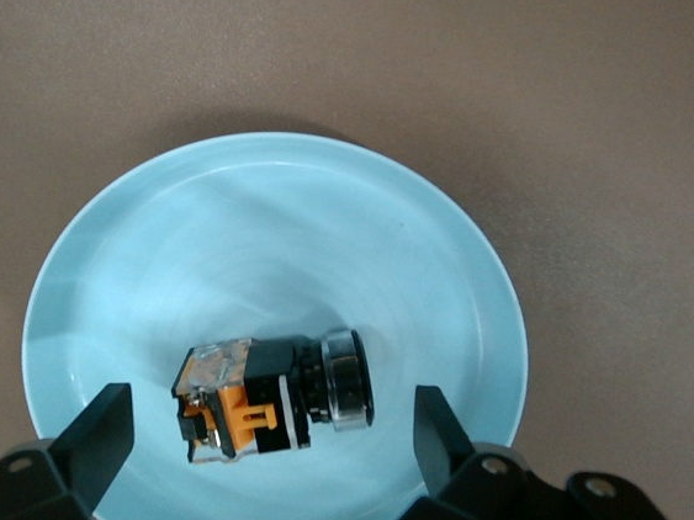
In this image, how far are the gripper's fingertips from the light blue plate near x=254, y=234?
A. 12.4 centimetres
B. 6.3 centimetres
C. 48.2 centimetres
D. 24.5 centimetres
B
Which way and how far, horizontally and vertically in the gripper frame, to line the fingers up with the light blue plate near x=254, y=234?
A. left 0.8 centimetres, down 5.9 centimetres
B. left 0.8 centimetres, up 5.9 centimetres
B
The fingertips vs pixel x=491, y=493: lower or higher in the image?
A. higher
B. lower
A
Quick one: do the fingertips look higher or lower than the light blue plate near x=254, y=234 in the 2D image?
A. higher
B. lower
B
